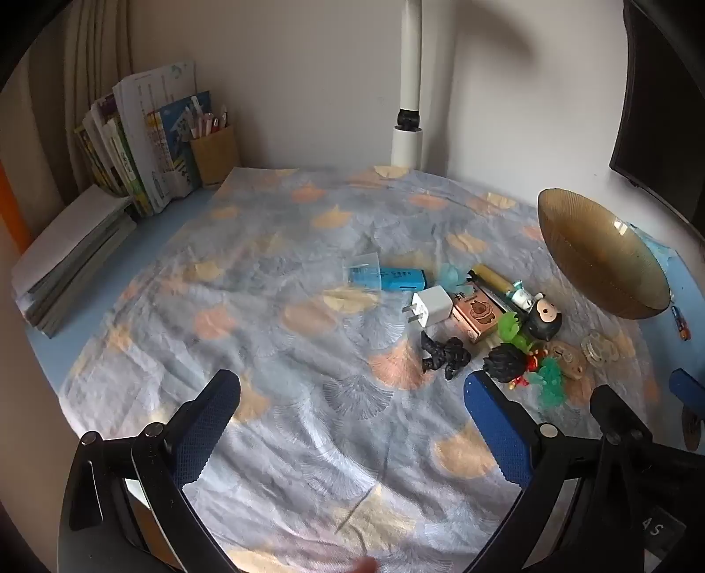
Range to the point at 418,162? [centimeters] 36.7 centimeters
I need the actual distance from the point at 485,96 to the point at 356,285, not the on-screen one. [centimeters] 37.4 centimeters
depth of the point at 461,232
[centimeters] 34.2 centimeters
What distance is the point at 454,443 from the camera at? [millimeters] 169 millimeters
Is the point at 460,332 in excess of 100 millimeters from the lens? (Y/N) Y
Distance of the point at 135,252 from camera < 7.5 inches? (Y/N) N
